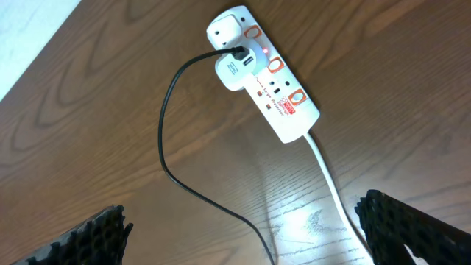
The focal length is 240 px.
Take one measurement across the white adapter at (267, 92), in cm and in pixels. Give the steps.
Physical size ≈ 20.5 cm
Edges: (216, 18), (299, 137)
Size in the image = √((299 − 216)² + (137 − 18)²) = 145 px
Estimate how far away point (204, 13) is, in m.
0.372
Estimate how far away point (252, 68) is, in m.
0.304
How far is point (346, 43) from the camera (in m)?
0.321
